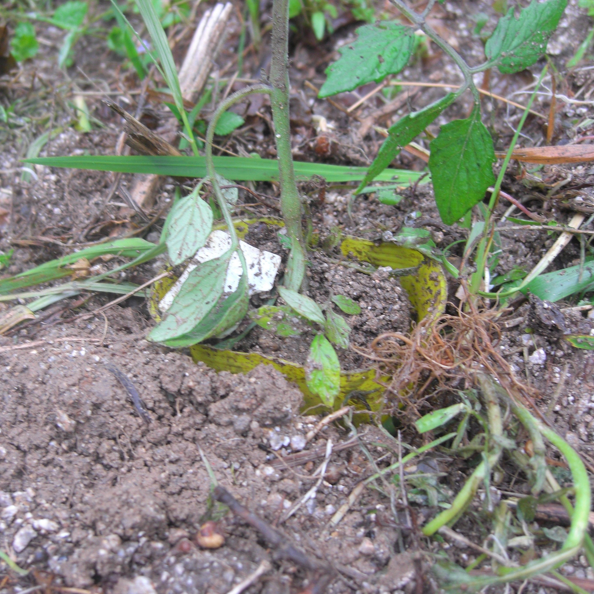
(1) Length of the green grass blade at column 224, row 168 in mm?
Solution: 194 mm
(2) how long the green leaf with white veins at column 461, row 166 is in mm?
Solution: 46 mm
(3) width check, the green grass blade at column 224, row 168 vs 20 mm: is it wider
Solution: no
